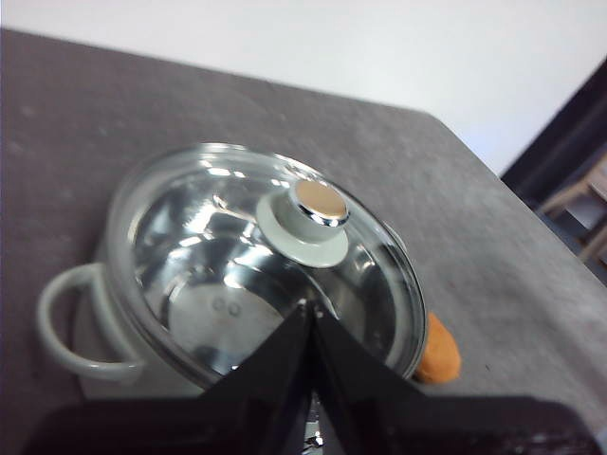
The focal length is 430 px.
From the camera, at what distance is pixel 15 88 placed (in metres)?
0.522

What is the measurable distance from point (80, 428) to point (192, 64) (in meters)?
0.802

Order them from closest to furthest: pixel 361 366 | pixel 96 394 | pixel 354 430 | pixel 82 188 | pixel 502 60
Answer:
pixel 354 430
pixel 361 366
pixel 96 394
pixel 82 188
pixel 502 60

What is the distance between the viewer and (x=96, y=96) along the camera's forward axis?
58.0 centimetres

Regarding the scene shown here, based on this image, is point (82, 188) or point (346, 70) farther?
point (346, 70)

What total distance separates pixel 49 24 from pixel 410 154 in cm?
67.4

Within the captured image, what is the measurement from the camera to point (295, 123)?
2.567ft

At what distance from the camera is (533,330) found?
0.647 metres

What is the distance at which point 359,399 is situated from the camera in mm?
70

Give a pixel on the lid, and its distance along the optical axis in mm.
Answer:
(210,238), 388 mm

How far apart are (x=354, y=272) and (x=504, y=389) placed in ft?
0.943

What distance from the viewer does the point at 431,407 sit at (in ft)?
0.182

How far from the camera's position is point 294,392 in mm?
94

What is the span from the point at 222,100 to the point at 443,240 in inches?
17.20

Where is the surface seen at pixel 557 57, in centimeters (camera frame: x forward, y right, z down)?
(123.6, 70.4, -48.9)

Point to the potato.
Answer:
(438,352)

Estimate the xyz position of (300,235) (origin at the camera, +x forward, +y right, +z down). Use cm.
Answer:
(27.9, -0.7, 0.5)

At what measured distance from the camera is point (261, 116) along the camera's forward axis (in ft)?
2.444

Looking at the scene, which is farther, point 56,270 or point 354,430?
point 56,270
